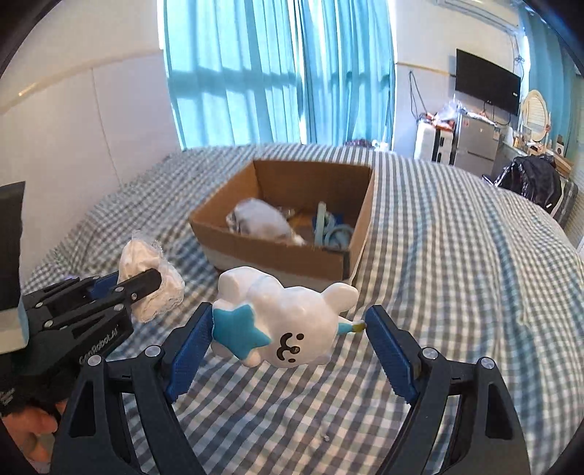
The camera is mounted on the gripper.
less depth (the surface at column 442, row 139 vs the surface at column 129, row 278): The surface at column 129, row 278
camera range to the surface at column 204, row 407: 176 millimetres
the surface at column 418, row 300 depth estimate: 247 millimetres
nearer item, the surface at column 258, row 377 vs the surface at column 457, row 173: The surface at column 258, row 377
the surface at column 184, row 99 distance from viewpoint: 826 millimetres
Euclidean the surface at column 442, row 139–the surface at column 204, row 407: 1957 millimetres
